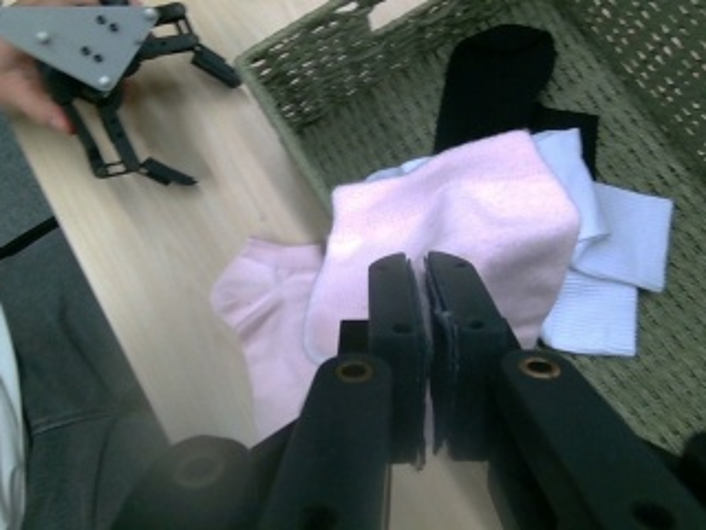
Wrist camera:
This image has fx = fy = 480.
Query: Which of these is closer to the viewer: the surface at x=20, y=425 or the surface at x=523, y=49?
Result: The surface at x=523, y=49.
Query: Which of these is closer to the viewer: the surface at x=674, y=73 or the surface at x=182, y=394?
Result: The surface at x=674, y=73.
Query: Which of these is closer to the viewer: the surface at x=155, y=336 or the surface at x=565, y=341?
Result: The surface at x=565, y=341.
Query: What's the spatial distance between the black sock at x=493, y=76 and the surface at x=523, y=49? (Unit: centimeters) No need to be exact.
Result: 3 centimetres.
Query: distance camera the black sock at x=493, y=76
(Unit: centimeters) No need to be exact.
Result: 36 centimetres.
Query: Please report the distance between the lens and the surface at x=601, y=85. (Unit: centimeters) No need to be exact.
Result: 36 centimetres.
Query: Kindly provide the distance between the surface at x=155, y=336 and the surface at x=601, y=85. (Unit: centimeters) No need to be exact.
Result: 40 centimetres.
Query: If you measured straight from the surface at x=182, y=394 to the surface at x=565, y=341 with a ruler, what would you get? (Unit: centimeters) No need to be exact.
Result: 29 centimetres.
